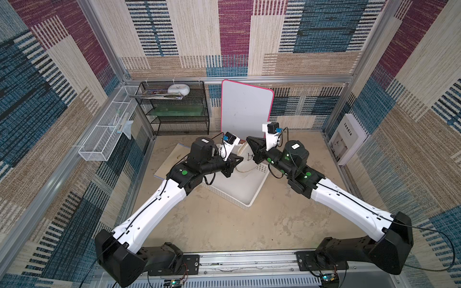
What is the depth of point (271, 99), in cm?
88.4
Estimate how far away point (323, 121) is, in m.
1.22
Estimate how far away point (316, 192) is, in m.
0.51
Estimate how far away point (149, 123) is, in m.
1.01
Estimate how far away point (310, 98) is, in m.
1.08
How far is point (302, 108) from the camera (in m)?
1.14
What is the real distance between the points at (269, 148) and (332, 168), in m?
0.65
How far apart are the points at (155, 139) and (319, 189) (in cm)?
105.3
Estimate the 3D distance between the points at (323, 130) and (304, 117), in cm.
18.1
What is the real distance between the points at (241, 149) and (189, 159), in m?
0.21
